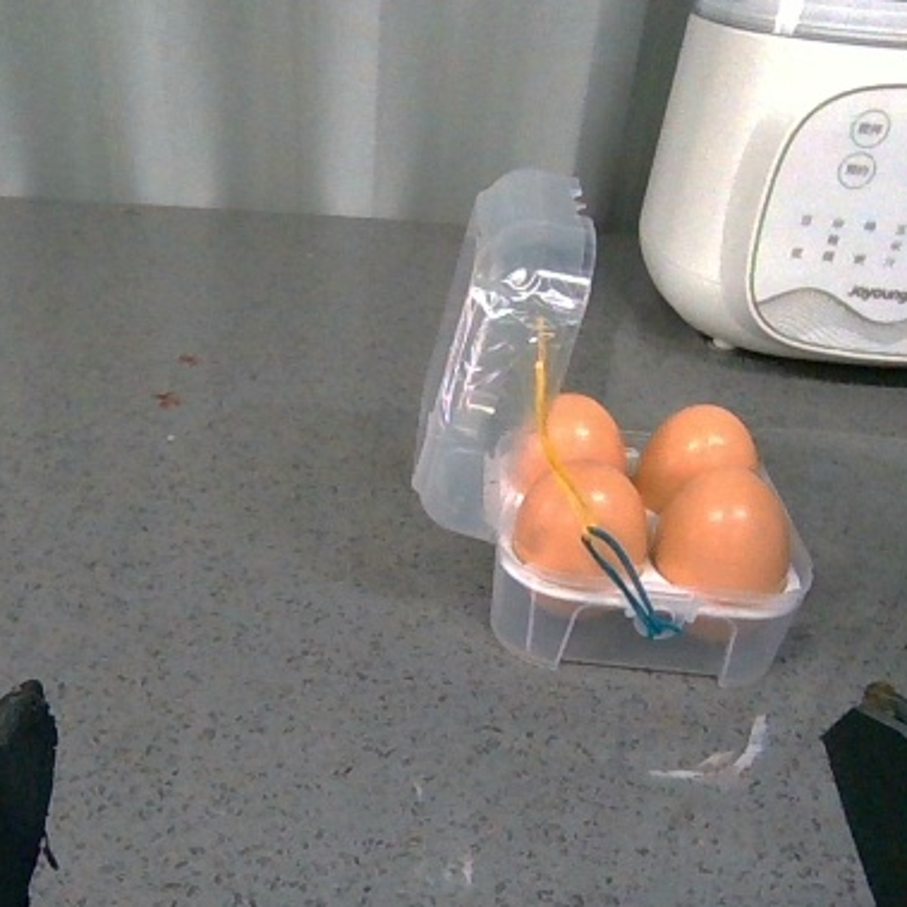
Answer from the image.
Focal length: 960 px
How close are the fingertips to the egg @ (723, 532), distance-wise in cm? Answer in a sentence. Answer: The distance separating the egg @ (723, 532) from the fingertips is 21.7 cm.
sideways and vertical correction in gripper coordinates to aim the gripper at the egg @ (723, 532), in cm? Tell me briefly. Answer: Move 10.4 cm right and 8.0 cm down.
